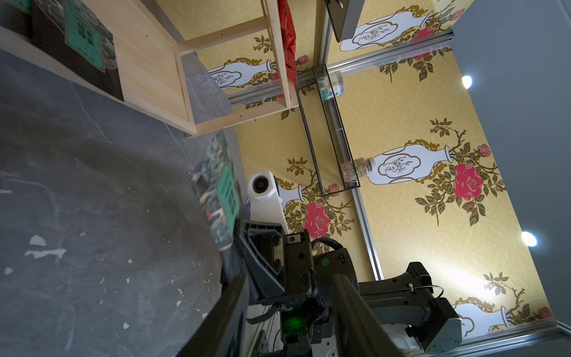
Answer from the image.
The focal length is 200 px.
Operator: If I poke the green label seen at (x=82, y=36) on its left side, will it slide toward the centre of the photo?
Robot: yes
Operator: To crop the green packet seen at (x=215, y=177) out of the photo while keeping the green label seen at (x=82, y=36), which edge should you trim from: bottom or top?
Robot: bottom
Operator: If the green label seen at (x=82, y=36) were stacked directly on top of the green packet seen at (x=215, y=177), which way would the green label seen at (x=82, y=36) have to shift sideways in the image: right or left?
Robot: right
